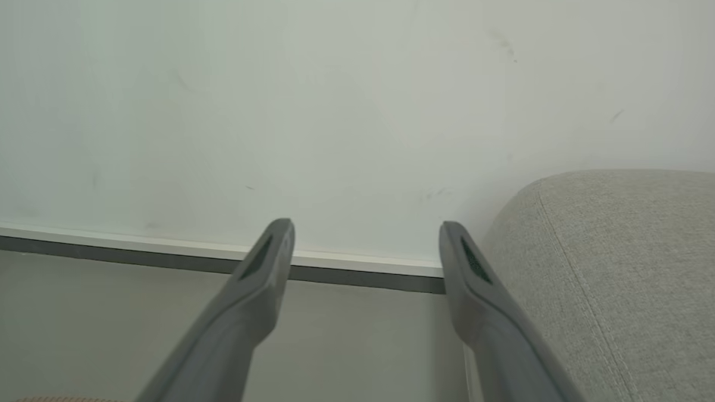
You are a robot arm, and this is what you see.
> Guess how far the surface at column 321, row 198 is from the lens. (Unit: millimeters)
Looks like 601 mm.
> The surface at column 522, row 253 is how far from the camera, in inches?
I'd estimate 12.9 in.
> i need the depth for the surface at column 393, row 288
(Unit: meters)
Somewhere near 0.683 m.
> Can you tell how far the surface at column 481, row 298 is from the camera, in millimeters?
The depth is 79 mm.
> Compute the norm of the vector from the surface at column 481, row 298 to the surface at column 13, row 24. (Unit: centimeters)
~71.9 cm
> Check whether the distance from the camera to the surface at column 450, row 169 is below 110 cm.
Yes
